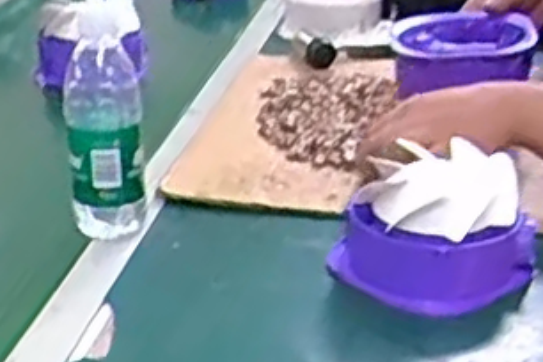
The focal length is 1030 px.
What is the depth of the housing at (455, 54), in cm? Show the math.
Endpoints: (395, 59), (538, 38)
Real size ~ 14.1 cm
Size in pixels = sqrt((538 - 395)**2 + (59 - 38)**2) = 145 px
Distance from the camera = focal length * real size / size in pixels = 1030 * 14.1 / 145 = 100.2 cm
